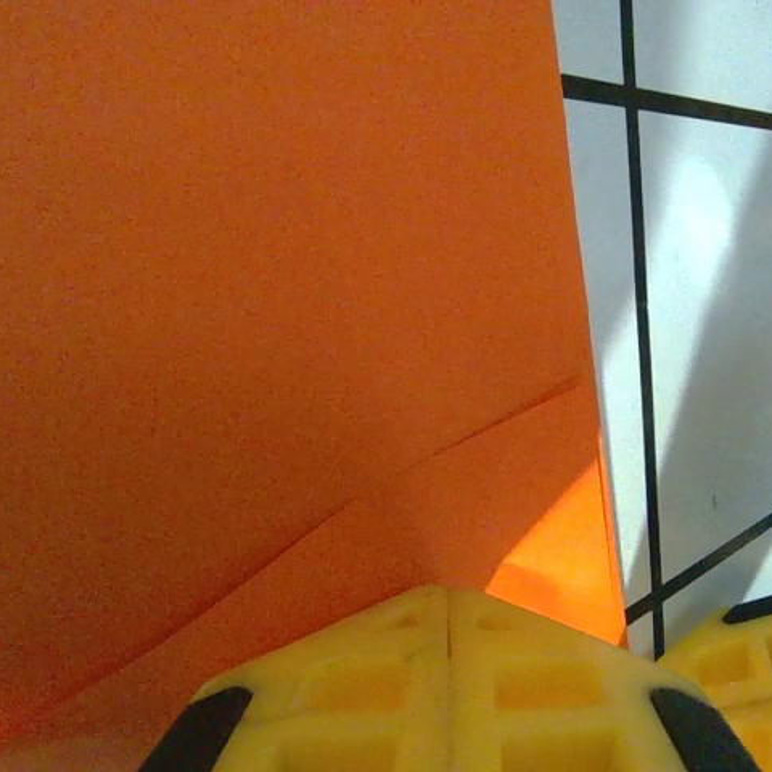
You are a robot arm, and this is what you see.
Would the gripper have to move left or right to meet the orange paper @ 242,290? left
